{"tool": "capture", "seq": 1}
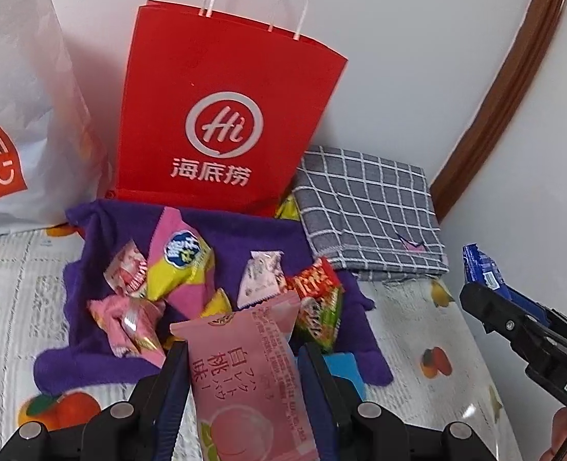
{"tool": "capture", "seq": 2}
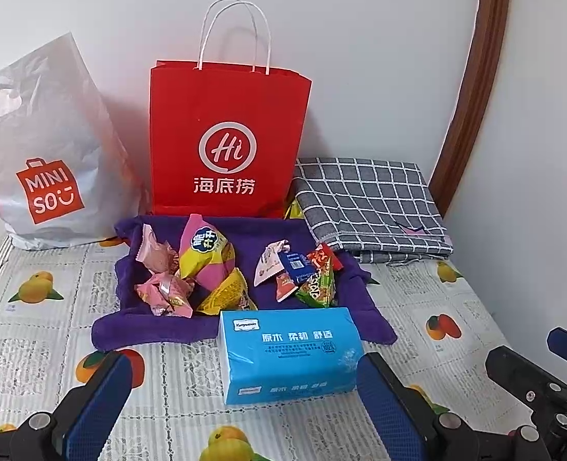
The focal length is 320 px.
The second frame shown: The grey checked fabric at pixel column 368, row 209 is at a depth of 23.7 inches.
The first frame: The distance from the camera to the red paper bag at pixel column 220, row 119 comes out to 12.8 inches.
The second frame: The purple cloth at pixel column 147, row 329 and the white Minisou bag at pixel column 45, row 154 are 10.6 inches apart.
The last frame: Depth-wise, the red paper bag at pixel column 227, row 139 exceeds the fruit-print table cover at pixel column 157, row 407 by 6.8 inches.
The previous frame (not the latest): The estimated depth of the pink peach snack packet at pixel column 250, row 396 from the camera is 4.1 inches.
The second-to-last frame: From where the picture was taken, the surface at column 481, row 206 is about 25.5 inches away.
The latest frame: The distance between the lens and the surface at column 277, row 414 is 11.7 inches.
